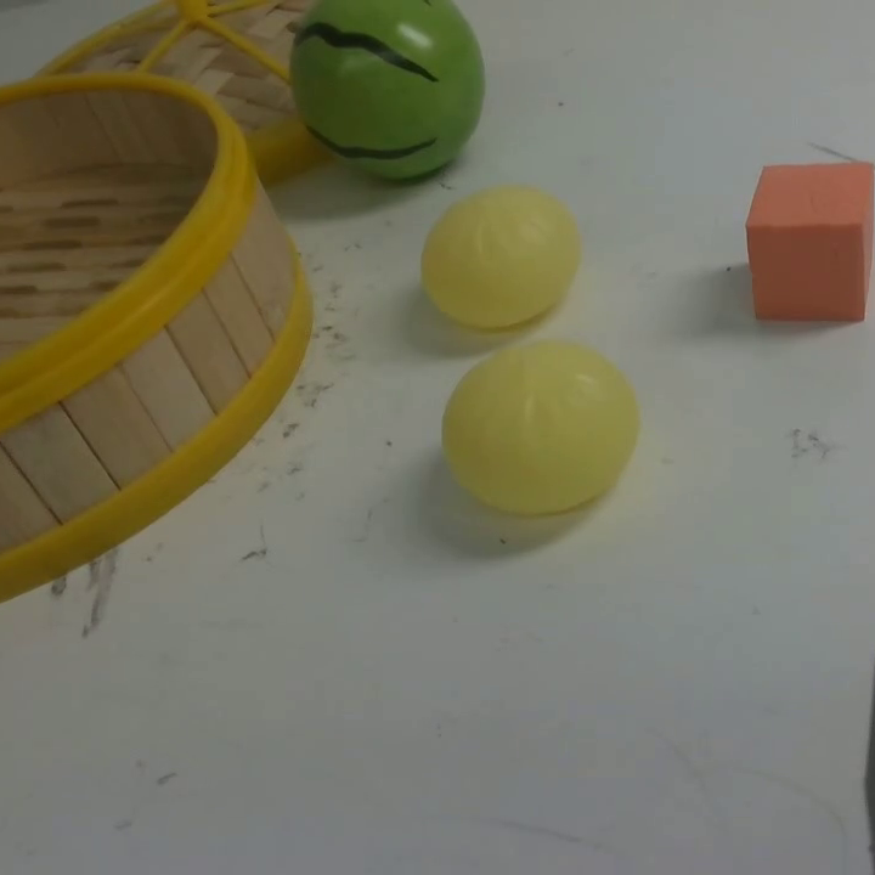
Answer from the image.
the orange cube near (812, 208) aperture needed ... 1.4 inches
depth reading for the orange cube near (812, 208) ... 12.6 inches
